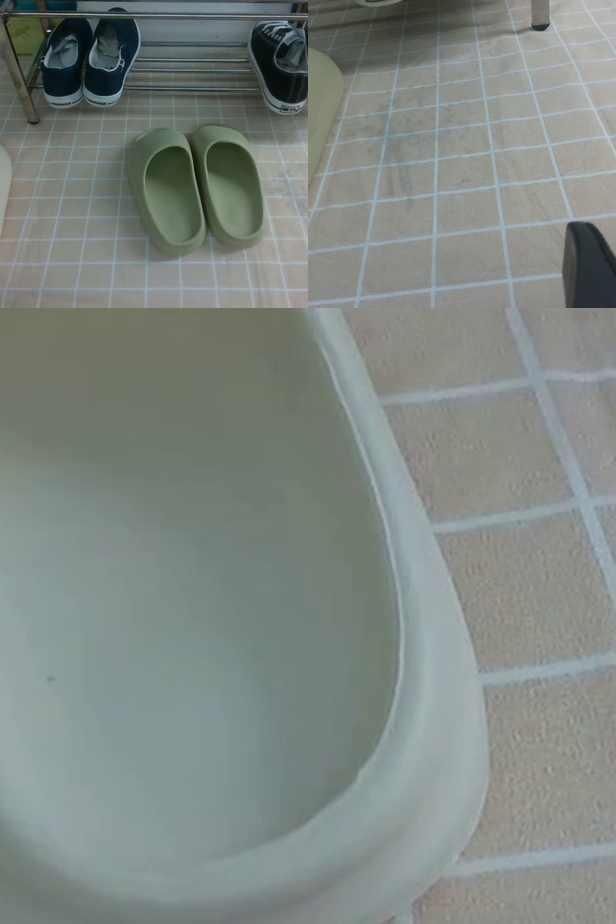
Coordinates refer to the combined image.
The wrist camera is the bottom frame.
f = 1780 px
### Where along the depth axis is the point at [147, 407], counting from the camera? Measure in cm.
32.1 cm

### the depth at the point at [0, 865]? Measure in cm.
23.5 cm

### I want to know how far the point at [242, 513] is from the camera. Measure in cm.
29.9 cm

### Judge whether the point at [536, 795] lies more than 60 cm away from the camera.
No

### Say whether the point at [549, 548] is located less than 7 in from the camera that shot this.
No

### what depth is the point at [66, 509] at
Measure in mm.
302 mm

